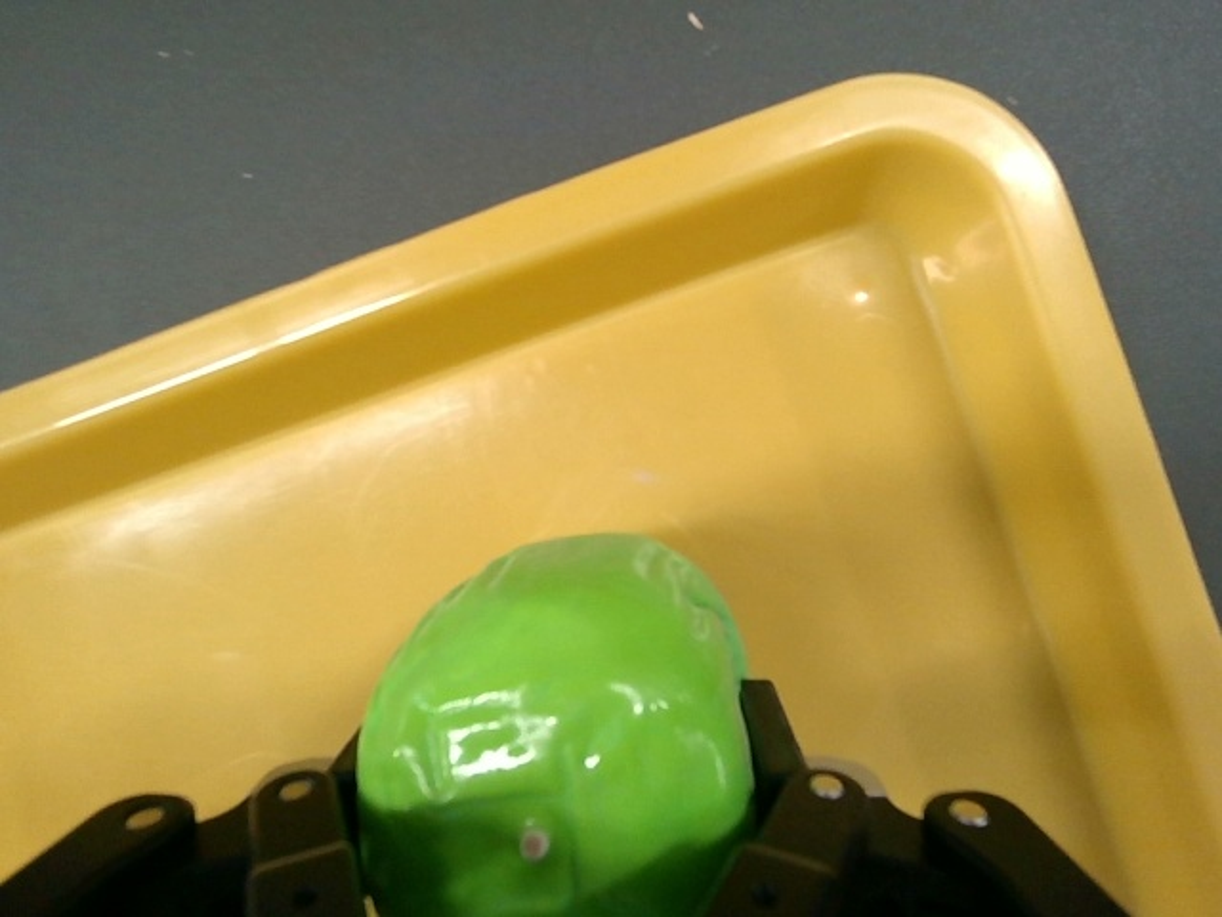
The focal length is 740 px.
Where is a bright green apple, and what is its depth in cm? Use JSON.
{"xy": [554, 736], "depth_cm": 10.5}
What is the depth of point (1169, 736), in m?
0.158
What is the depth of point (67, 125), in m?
0.190
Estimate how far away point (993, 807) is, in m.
0.103
